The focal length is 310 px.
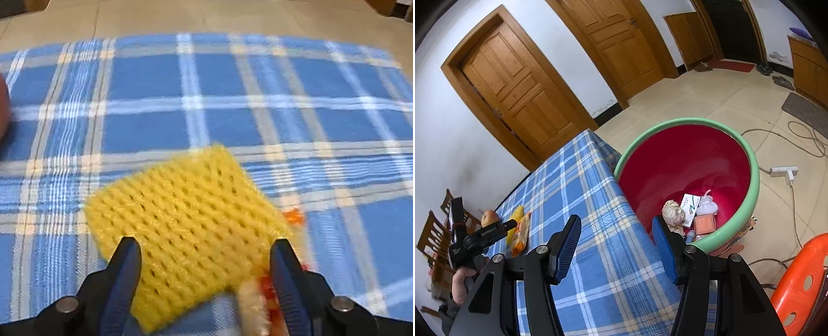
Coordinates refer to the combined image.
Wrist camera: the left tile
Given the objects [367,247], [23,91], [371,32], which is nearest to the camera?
[367,247]

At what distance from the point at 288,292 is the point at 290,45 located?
0.243 metres

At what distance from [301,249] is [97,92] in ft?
0.560

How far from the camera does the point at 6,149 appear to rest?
0.570 feet

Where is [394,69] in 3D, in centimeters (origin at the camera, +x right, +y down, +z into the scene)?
(20.5, -10.8, 28.0)

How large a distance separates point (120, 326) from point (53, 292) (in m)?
0.067

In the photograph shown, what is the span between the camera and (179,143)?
0.189 meters

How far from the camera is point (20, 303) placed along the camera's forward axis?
12.4 cm

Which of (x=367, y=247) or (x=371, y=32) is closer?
(x=367, y=247)

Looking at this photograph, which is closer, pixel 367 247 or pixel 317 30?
pixel 367 247

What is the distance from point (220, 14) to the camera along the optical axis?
4.462 ft

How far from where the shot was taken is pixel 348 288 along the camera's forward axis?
0.145 meters

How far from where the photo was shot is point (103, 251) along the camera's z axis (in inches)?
5.60

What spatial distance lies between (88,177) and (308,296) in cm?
13.5

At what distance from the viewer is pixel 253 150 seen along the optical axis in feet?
0.629

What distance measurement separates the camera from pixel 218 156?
175 mm

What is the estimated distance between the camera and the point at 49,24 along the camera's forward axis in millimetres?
1223

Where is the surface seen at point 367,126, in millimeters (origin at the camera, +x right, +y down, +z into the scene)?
(127, -33, 219)

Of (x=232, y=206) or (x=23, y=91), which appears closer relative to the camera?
(x=232, y=206)

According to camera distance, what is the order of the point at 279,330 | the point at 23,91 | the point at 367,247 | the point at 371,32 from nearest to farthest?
the point at 279,330
the point at 367,247
the point at 23,91
the point at 371,32

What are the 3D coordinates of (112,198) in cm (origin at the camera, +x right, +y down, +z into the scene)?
(-5.0, 1.6, 15.8)

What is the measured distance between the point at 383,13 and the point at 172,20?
4.996 ft

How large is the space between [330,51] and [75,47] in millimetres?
241
